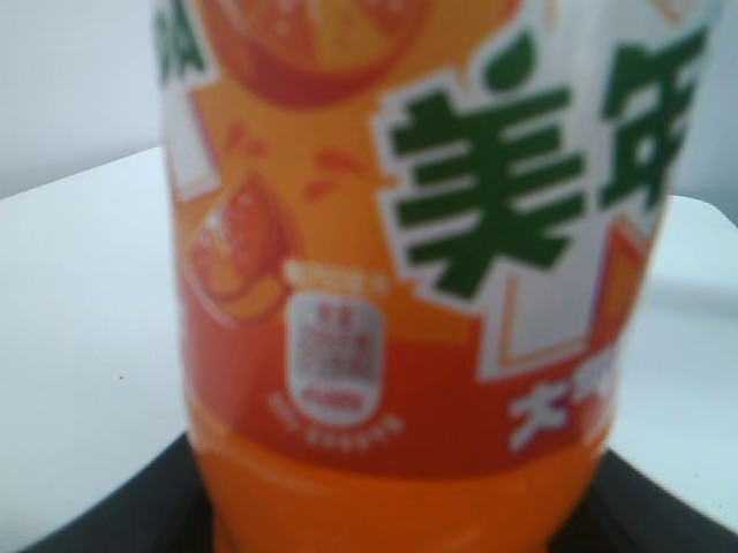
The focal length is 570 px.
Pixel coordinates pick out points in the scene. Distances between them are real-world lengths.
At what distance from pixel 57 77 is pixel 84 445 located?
0.465 meters

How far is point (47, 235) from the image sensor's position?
0.340 m

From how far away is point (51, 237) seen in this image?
0.339 m

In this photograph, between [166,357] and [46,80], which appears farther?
[46,80]

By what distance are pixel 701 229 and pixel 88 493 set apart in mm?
444

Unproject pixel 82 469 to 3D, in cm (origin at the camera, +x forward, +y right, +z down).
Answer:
(18.2, -9.1, 6.7)

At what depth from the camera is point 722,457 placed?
213 mm

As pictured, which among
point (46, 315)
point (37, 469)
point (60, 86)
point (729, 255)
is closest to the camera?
point (37, 469)

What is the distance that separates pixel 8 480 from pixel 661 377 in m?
0.256

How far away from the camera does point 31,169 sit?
0.523 meters

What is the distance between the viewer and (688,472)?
20.5 centimetres

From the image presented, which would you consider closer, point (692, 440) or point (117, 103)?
point (692, 440)

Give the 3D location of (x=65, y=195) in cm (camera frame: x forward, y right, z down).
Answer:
(40.4, -21.5, -4.4)

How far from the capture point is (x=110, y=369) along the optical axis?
229 mm

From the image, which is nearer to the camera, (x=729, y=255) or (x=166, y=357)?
(x=166, y=357)

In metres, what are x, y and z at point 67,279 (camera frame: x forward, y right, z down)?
(0.294, -0.155, 0.011)

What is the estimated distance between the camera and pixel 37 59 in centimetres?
51.9

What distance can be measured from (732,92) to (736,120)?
3.0 centimetres

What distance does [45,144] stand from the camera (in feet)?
1.770

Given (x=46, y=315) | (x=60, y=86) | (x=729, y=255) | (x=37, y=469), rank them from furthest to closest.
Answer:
(x=60, y=86)
(x=729, y=255)
(x=46, y=315)
(x=37, y=469)

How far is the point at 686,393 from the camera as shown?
0.815 feet

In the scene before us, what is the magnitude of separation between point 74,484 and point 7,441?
3.4 centimetres

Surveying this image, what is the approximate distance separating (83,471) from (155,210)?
9.49 inches
